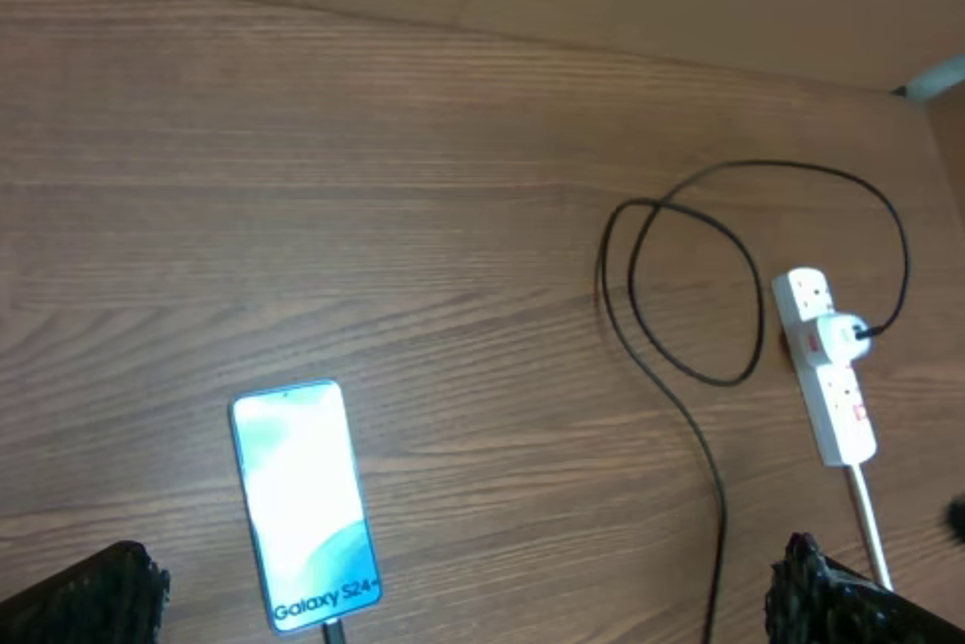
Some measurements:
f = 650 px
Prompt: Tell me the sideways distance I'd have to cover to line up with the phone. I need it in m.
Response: 0.117 m to the left

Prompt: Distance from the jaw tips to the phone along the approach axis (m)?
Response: approximately 0.282 m

